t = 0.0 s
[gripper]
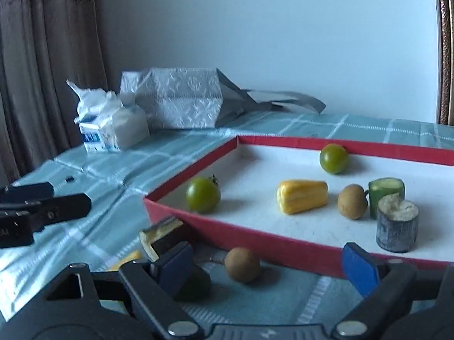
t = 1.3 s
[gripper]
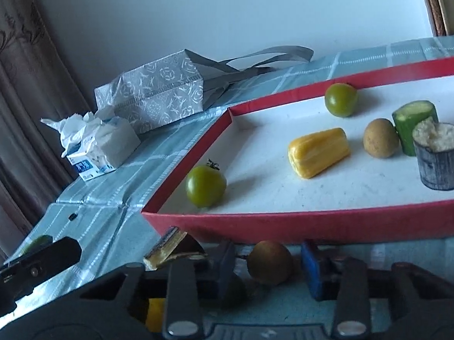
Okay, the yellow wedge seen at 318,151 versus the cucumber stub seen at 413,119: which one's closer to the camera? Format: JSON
{"answer": "cucumber stub"}
